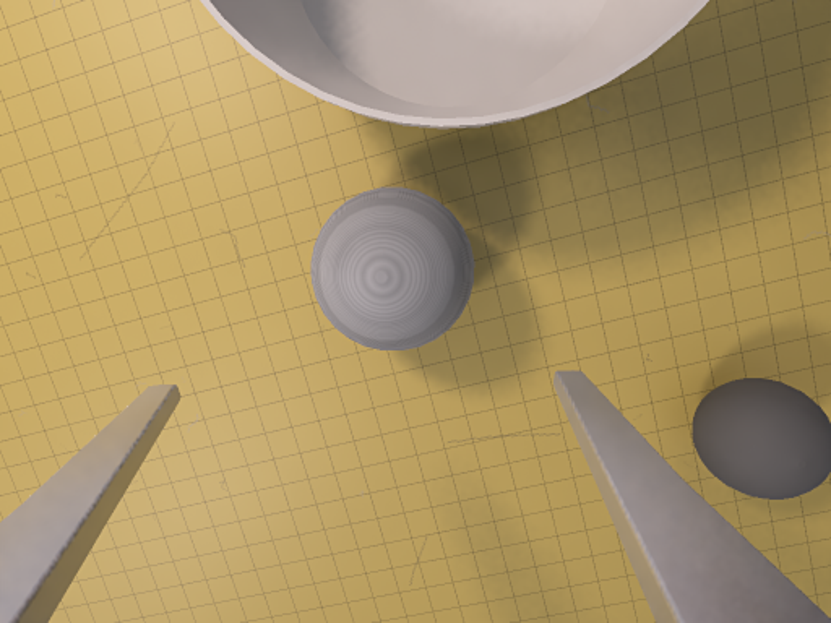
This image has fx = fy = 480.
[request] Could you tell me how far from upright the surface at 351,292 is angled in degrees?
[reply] 67
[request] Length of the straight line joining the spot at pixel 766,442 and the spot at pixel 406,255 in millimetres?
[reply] 133
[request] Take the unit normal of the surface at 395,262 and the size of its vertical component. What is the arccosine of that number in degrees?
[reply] 11
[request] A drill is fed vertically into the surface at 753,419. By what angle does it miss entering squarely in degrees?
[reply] 51
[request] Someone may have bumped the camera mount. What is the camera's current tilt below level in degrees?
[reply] 80
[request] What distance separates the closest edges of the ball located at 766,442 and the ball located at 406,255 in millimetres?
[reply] 97
